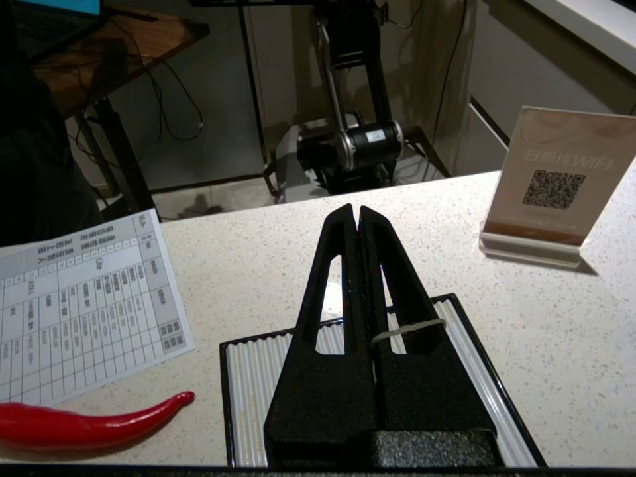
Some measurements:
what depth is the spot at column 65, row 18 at That's 44.0 inches.
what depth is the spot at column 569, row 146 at That's 14.5 inches.
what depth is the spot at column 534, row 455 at That's 7.2 inches.
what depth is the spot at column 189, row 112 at That's 70.4 inches.
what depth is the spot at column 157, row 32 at That's 42.2 inches.
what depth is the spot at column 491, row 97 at That's 50.7 inches.
